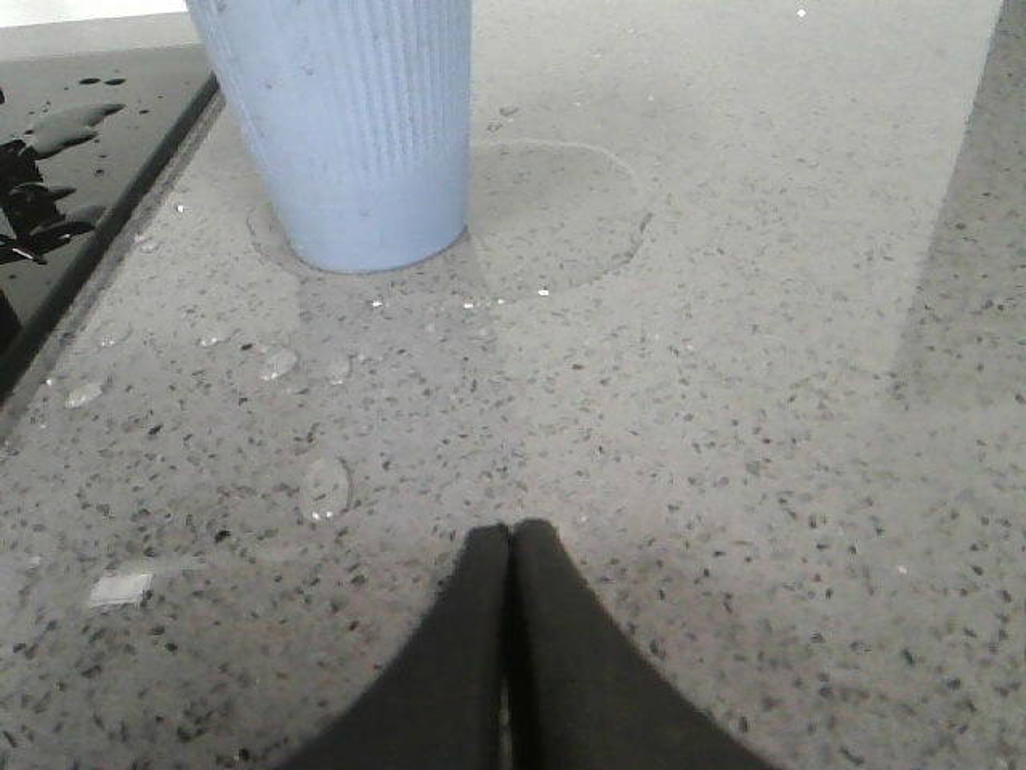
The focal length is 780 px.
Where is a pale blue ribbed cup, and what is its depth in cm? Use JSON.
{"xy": [347, 92], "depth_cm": 19.2}
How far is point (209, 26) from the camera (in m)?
0.192
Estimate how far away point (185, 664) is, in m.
0.139
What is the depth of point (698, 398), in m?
0.186
